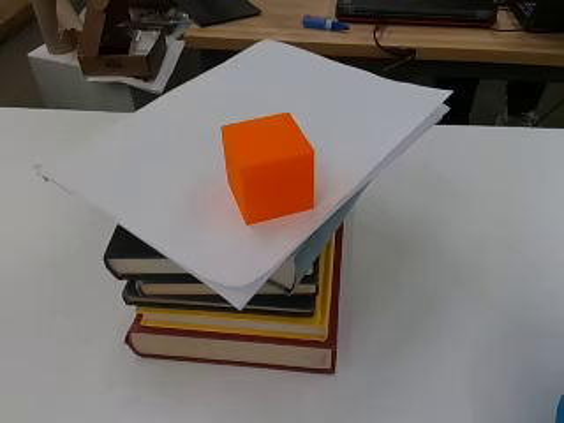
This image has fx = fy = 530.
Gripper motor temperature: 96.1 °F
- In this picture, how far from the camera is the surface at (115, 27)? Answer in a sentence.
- The depth of the surface at (115, 27) is 158.5 centimeters.
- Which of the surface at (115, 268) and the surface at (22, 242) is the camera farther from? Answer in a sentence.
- Ranking the surface at (115, 268) and the surface at (22, 242) by depth, the farther comes out as the surface at (22, 242).
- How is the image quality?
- Fairly clear, slightly soft and low resolution.
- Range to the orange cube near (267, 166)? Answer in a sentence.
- In this image, the depth of the orange cube near (267, 166) is roughly 33.3 centimeters.
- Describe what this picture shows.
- A bright cube rests on sheets of white paper laid over a stack of books on a white table, with a cluttered wooden desk behind.
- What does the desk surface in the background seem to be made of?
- It seems to be made of wood.
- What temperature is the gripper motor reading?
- The gripper motor is reading 96.1 °F.
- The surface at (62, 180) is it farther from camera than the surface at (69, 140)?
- nope
